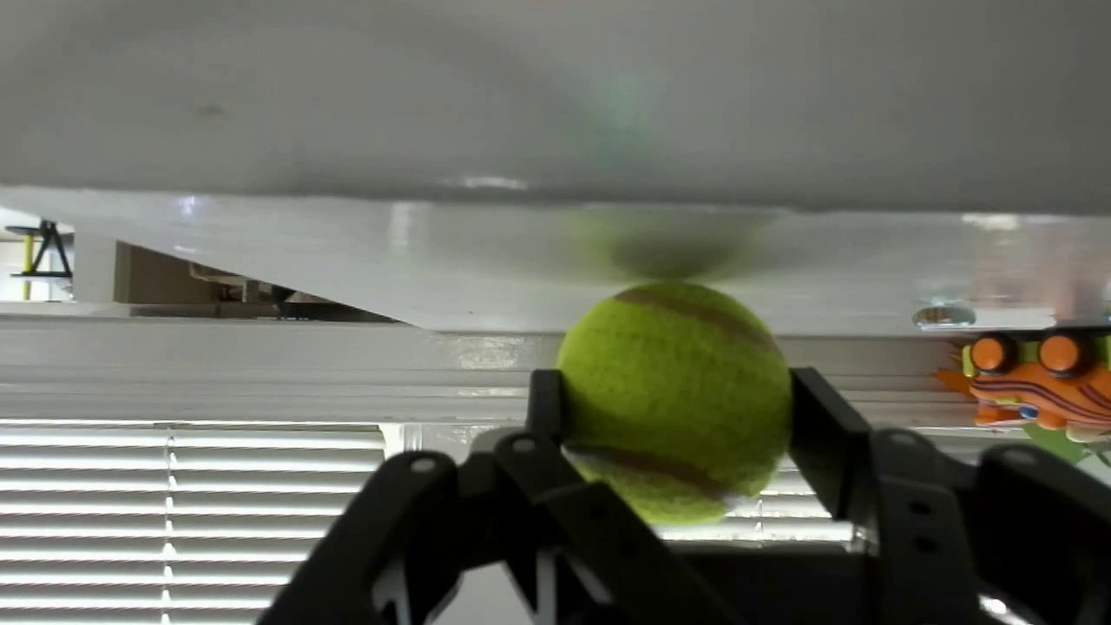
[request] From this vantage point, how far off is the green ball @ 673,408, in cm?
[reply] About 13.6 centimeters
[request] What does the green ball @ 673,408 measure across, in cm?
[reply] About 5.1 centimeters
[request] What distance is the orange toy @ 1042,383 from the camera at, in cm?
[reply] About 39.7 centimeters
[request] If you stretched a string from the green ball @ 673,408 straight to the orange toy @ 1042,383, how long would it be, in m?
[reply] About 0.380 meters
